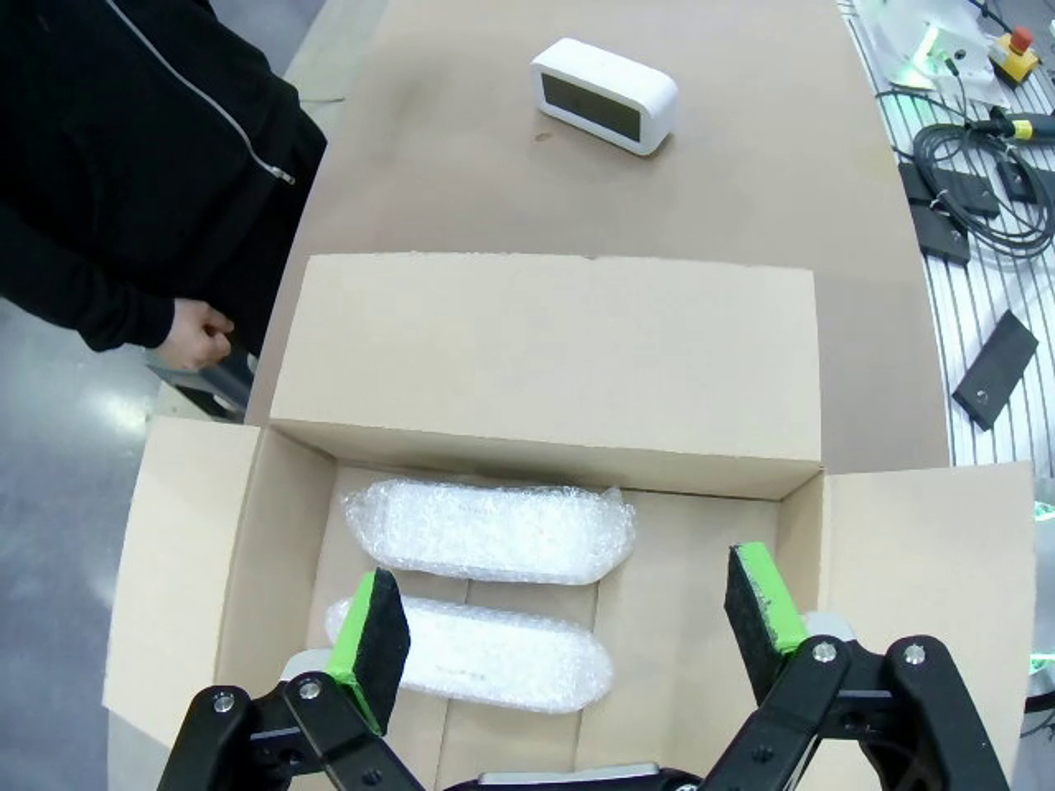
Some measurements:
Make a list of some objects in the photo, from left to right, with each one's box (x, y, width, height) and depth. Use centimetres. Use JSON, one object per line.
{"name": "open cardboard box", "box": [104, 254, 930, 534], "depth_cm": 32.9}
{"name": "bubble wrapped package", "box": [325, 597, 288, 117], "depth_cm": 33.0}
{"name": "bubble wrapped package", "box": [345, 480, 290, 105], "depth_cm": 33.8}
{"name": "white digital clock", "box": [531, 38, 147, 117], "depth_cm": 46.5}
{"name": "black rectangular plastic part", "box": [898, 163, 103, 56], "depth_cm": 59.2}
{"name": "black rectangular plastic part", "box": [910, 206, 61, 59], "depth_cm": 58.4}
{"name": "coiled black cable", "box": [913, 124, 142, 136], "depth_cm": 62.8}
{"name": "black rectangular plastic part", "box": [953, 311, 86, 119], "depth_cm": 51.7}
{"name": "black rectangular plastic part", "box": [997, 160, 58, 44], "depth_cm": 58.4}

